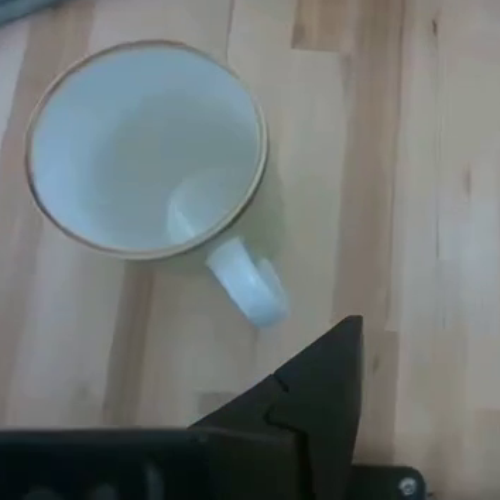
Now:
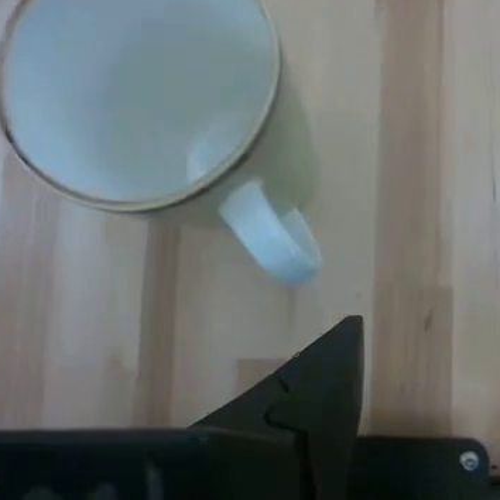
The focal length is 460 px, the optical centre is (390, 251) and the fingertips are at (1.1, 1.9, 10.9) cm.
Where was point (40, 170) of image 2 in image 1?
[55, 219]
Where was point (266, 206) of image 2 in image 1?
[245, 256]
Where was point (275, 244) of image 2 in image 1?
[252, 289]
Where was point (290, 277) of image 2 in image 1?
[264, 319]
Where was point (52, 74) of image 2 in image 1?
[72, 138]
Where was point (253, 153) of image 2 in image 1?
[241, 217]
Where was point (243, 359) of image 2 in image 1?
[205, 392]
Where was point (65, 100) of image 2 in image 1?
[79, 160]
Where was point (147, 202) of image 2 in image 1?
[152, 252]
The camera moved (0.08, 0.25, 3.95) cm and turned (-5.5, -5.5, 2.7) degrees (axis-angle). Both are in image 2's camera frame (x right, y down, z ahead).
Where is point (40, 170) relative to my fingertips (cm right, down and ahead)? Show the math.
In image 1: (55, 219)
Lens distortion: small
Corrected for the turn = (55, 219) rotated by (5.5, 5.5, -2.7) degrees = (114, 192)
Shift in x = 114 - 40 = 74 px
Pixels from centre = 114 - 390 = -276 px
Depth = (focal length * move right - pixels from centre * move ahead) / shift = (460 * 0.08 - (-276) * 3.95) / 74 = (36.8 - (-1090.2)) / 74 = 1127 / 74 = 15.2 cm
Right of the camera: about -11.7 cm
Down from the camera: about -2.7 cm
From the fingertips = (right, down, depth) - fingertips = (-11.7, -2.7, 15.2) - (1.1, 1.9, 10.9) = (-12.8, -4.6, 4.3) cm
Is that point where the fingertips would close? no
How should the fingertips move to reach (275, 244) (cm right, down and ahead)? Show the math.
In image 1: (252, 289)
Lens distortion: small
Corrected for the turn = (252, 289) rotated by (5.5, 5.5, -2.7) degrees = (300, 250)
Shift in x = 300 - 275 = 25 px
Pixels from centre = 300 - 390 = -90 px
Depth = (focal length * move right - pixels from centre * move ahead) / shift = (460 * 0.08 - (-90) * 3.95) / 25 = (36.8 - (-355.5)) / 25 = 392.3 / 25 = 15.7 cm
Right of the camera = (x - centre x) * depth / focal length = (275 - 390) * 15.7 / 460 = -3.9 cm
Down from the camera = (y - centre y) * depth / focal length = (244 - 251) * 15.7 / 460 = -0.2 cm
From the fingertips = (right, down, depth) - fingertips = (-3.9, -0.2, 15.7) - (1.1, 1.9, 10.9) = (-5.0, -2.1, 4.8) cm
Is that point where the fingertips would close? no
